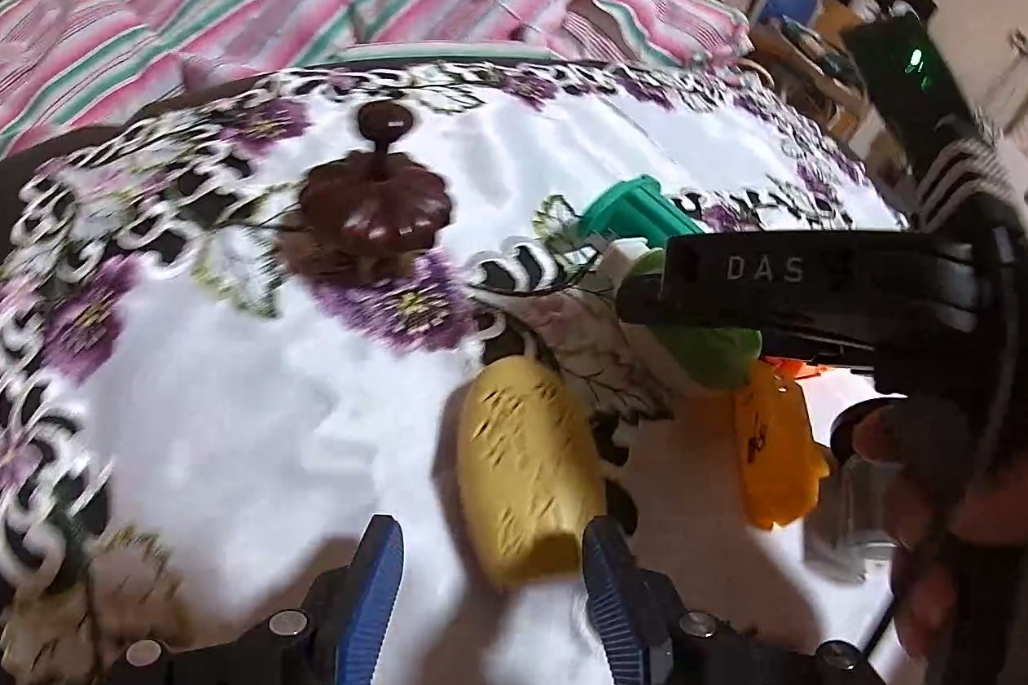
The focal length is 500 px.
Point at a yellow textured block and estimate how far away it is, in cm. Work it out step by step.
Pixel: (528, 474)
Endpoints: (457, 482), (597, 456)
Span in the image = sqrt((597 - 457)**2 + (482 - 456)**2) = 142 px
Physical span ~ 4.4 cm
Distance from the camera = focal length * physical span / span in the image = 500 * 4.4 / 142 = 15.5 cm
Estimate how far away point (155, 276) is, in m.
0.168
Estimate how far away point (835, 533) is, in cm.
17.7
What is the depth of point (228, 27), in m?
0.364
